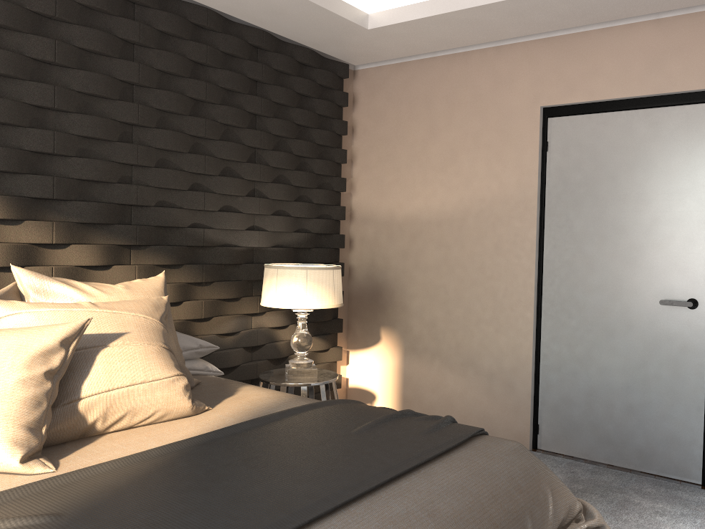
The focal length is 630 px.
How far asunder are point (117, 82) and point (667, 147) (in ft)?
9.34

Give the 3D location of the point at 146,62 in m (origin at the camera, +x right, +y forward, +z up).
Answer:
(-1.03, 3.30, 1.01)

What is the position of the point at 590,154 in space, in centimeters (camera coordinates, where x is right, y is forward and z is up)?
(139, 355, 64)

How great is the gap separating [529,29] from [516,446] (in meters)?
2.49

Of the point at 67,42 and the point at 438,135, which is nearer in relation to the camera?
the point at 67,42

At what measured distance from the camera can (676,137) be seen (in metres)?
3.24

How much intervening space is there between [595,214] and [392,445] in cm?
223

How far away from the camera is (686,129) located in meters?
3.21

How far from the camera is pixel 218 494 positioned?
1.55 metres

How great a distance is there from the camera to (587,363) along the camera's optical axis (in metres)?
3.58

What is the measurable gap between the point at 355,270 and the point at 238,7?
1.94 m

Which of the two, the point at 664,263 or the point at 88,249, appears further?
the point at 664,263

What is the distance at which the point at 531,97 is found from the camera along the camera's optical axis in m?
3.73

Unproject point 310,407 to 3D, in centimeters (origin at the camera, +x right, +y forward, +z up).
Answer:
(-15, 230, -51)

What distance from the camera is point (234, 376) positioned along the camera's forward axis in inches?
150

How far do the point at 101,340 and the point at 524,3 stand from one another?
254 centimetres

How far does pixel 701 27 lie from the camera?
3.11m

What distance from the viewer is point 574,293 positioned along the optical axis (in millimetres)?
3625

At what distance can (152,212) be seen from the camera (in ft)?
11.0

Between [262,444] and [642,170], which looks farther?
[642,170]

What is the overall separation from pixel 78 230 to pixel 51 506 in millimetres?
1819

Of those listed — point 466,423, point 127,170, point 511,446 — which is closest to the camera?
point 511,446

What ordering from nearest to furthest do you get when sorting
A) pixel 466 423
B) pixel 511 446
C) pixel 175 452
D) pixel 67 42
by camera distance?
pixel 175 452, pixel 511 446, pixel 67 42, pixel 466 423
